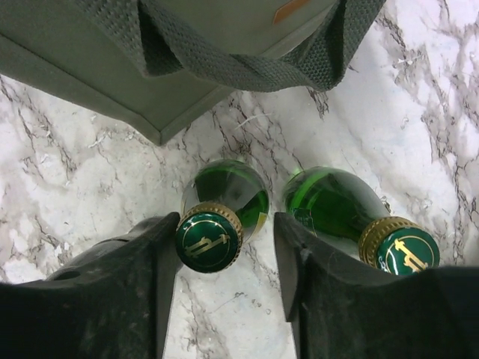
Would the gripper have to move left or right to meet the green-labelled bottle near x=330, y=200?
Right

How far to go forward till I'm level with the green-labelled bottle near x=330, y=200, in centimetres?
2.4 centimetres

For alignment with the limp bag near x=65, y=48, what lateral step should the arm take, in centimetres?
6.9 centimetres left

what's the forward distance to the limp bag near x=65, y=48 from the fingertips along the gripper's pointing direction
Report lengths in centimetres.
4.5 centimetres

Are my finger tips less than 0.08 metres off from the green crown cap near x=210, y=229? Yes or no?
Yes

